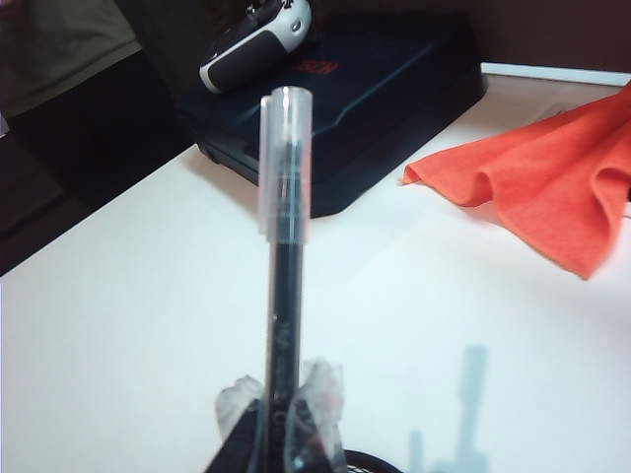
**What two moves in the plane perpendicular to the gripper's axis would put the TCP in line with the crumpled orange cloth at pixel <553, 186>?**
Right by 18.8 centimeters, then down by 7.3 centimeters.

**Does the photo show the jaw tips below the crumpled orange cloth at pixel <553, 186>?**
Yes.

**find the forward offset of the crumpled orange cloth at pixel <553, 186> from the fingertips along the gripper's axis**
Approx. 26.7 centimeters.

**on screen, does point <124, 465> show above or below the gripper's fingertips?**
Below.

